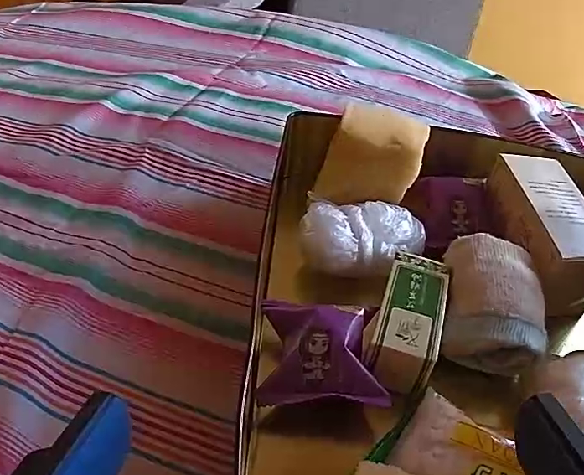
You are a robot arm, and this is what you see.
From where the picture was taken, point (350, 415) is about 22.5 cm away.
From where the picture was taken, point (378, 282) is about 28.6 cm away.
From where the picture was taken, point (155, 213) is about 31.9 cm away.
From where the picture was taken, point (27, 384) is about 21.8 cm away.
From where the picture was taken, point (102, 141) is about 37.3 cm away.
